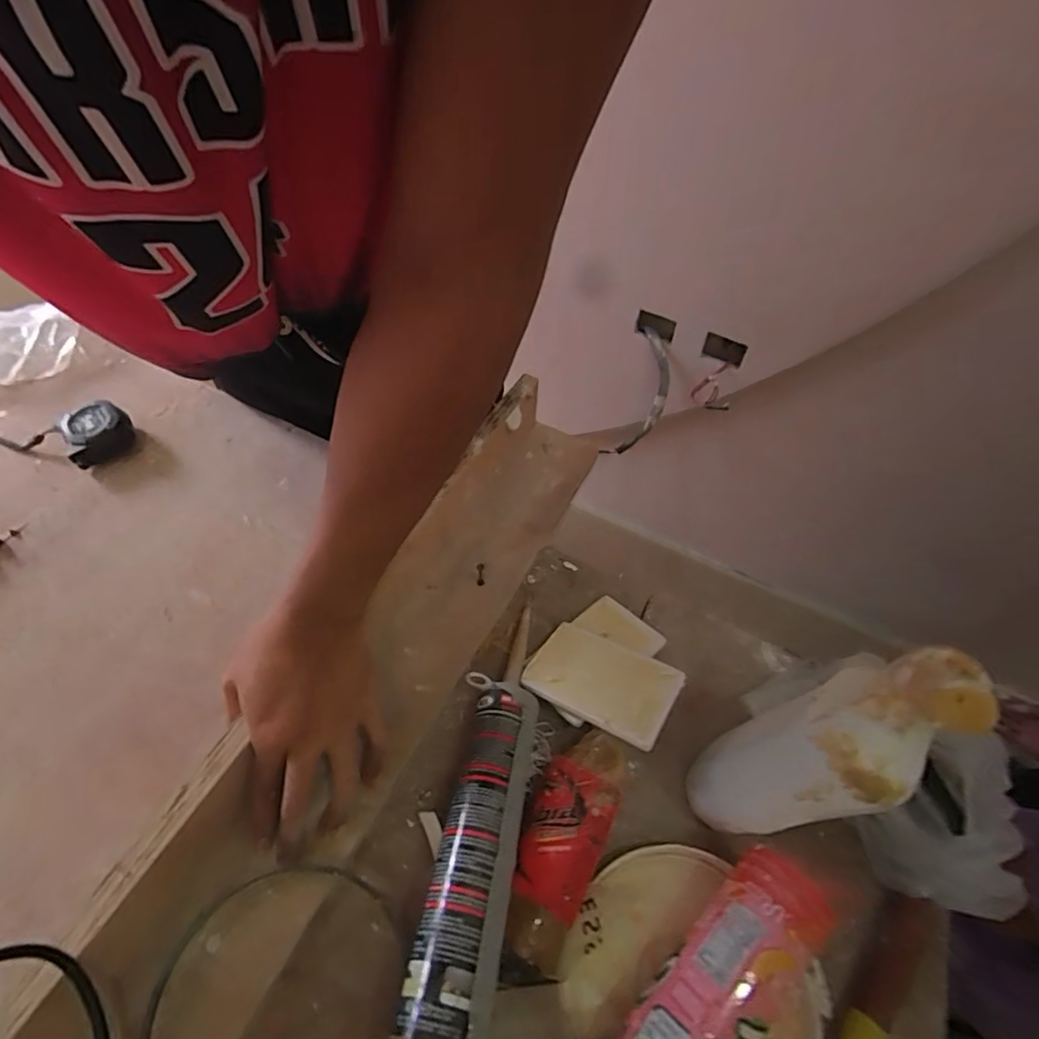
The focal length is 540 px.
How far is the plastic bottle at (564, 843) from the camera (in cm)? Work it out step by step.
Opposite edges: (594, 730), (526, 985)
True span ~ 19.6 cm
Span in pixels = sqrt((594 - 526)**2 + (985 - 730)**2) = 264 px
Distance from the camera = focal length * true span / span in pixels = 540 * 19.6 / 264 = 40.1 cm
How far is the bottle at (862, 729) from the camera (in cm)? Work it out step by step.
Opposite edges: (708, 826), (977, 660)
True span ~ 20.0 cm
Span in pixels = sqrt((977 - 708)**2 + (826 - 660)**2) = 316 px
Distance from the camera = focal length * true span / span in pixels = 540 * 20.0 / 316 = 34.2 cm
